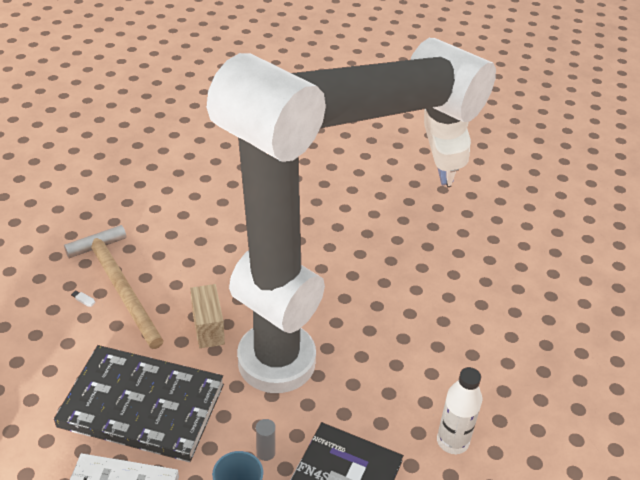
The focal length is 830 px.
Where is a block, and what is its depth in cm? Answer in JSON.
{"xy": [207, 316], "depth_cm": 134.2}
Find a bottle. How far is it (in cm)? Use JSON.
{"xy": [460, 412], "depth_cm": 117.0}
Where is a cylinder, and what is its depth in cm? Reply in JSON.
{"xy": [265, 439], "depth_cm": 118.2}
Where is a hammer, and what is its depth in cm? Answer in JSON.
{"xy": [117, 278], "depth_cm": 144.2}
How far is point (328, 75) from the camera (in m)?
1.030
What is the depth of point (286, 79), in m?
0.948
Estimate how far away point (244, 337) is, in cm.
134.5
